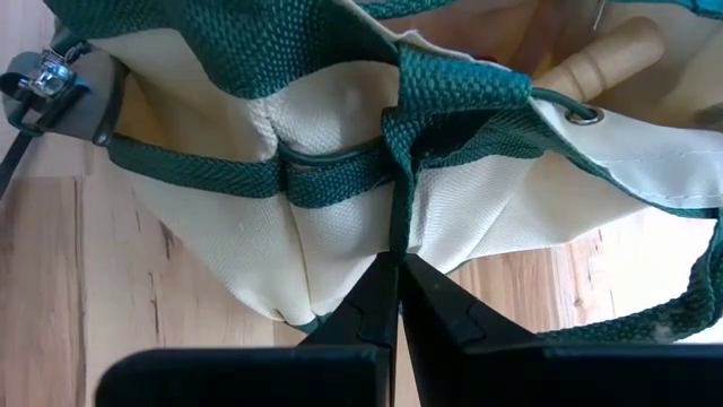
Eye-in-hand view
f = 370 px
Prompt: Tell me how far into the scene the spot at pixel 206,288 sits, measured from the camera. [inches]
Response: 7.3 in.

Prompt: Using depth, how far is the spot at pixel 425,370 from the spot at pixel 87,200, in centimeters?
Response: Around 19.0 cm, point to point.

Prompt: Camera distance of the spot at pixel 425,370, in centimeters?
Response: I'd say 7.9 cm.

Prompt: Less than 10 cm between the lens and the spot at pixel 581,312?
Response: No.

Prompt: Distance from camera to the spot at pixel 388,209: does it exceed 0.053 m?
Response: Yes.

